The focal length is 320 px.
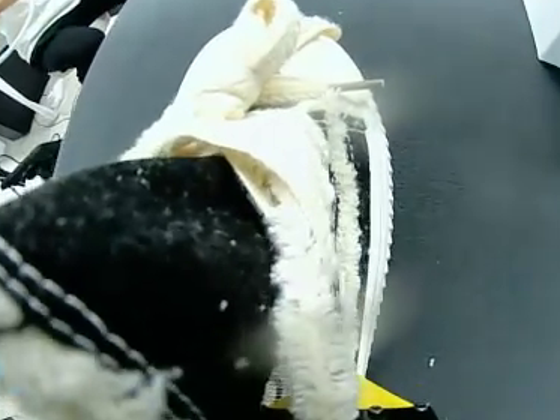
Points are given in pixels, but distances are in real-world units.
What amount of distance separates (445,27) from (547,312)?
6.95 inches

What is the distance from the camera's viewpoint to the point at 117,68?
0.217 m

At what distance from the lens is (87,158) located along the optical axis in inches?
7.96

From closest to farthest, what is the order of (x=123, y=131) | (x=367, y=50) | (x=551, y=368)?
1. (x=551, y=368)
2. (x=367, y=50)
3. (x=123, y=131)

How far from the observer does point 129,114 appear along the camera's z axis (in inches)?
7.77

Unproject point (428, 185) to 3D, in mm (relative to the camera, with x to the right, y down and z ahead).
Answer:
(69, -14, 138)

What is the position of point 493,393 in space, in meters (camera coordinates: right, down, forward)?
(0.102, 0.088, 0.108)

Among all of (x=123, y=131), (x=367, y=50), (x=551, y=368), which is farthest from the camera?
(x=123, y=131)

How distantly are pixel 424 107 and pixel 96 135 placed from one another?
0.714 ft

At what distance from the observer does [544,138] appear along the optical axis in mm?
126

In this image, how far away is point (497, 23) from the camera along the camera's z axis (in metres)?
0.146

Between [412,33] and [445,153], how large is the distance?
0.082 metres

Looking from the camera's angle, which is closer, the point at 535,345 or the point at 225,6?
the point at 535,345

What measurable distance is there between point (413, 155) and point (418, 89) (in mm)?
40

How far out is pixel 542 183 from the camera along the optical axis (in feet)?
0.402

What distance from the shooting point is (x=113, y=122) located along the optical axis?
20.1cm

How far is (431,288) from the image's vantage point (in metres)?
0.128

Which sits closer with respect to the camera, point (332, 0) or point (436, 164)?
point (436, 164)

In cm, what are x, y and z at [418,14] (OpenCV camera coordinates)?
(7.8, -13.0, 16.0)

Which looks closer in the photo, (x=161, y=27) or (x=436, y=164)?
(x=436, y=164)

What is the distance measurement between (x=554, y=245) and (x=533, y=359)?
2.40 inches

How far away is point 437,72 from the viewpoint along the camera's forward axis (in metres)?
0.148

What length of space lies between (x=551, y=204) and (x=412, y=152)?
0.081m
